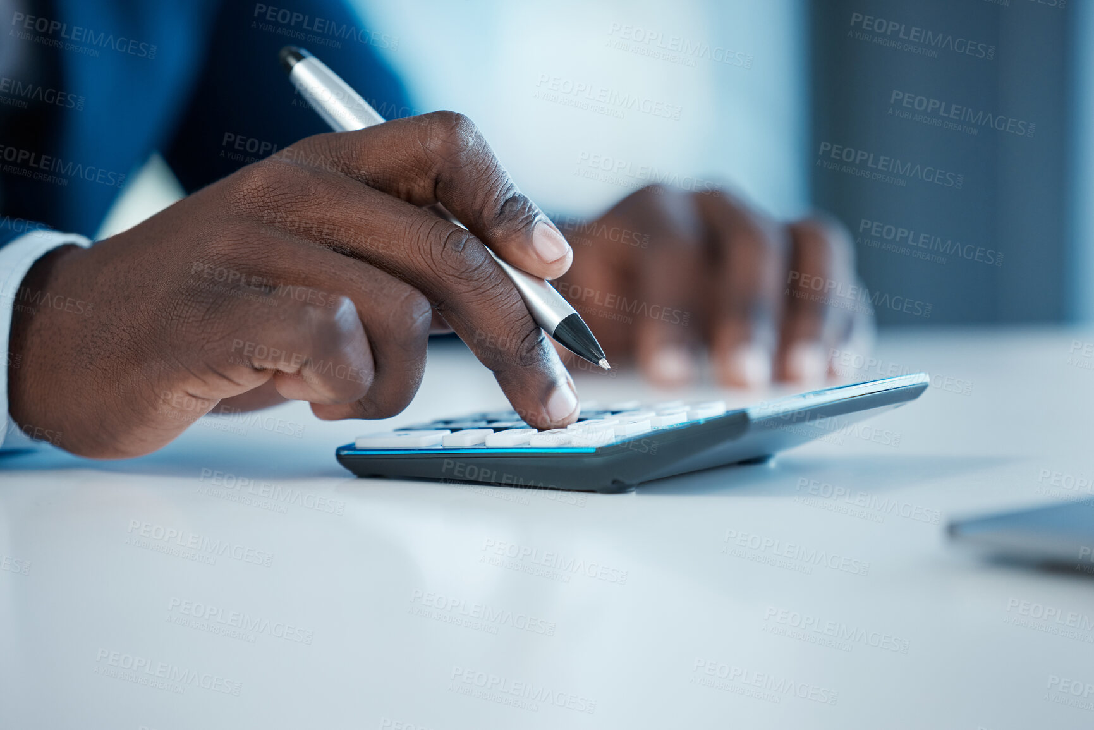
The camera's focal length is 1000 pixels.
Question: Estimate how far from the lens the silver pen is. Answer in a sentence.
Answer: The image puts the silver pen at a depth of 293 mm.

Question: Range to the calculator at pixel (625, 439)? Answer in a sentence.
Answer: The distance from the camera to the calculator at pixel (625, 439) comes out to 219 mm.

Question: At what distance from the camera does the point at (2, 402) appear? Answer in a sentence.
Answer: From the lens, the point at (2, 402) is about 278 mm away.

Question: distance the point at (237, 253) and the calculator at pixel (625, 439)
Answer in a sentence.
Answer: The segment joining the point at (237, 253) and the calculator at pixel (625, 439) has a length of 110 mm.

